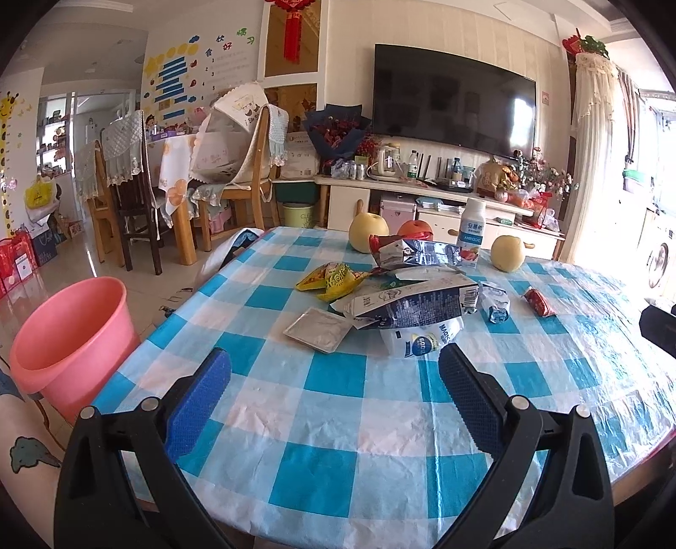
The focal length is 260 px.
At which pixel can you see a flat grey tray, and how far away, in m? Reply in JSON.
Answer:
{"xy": [317, 330], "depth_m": 0.295}

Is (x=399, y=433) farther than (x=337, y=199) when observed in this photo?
No

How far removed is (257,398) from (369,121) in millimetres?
1718

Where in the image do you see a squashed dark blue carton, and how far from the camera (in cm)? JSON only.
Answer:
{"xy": [412, 302], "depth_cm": 24.4}

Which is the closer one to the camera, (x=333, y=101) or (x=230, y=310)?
(x=230, y=310)

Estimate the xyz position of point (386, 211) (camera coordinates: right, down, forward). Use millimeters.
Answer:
(312, -380, 1477)

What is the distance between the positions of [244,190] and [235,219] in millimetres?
648

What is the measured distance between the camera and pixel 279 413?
19.6cm

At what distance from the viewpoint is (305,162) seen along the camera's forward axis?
1.609 meters

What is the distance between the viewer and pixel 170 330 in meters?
0.267

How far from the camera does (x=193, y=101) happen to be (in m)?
1.657

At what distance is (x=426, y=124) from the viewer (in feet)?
4.736

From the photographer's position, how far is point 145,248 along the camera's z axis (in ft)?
5.351

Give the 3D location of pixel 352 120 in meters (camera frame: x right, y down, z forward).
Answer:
(0.123, -1.022, 1.482)

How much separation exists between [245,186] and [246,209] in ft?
2.038

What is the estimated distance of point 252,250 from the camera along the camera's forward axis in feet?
1.589

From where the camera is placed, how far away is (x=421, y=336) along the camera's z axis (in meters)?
0.249

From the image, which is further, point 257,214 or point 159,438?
point 257,214

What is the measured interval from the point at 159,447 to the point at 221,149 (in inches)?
63.90

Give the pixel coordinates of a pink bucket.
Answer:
(70, 334)
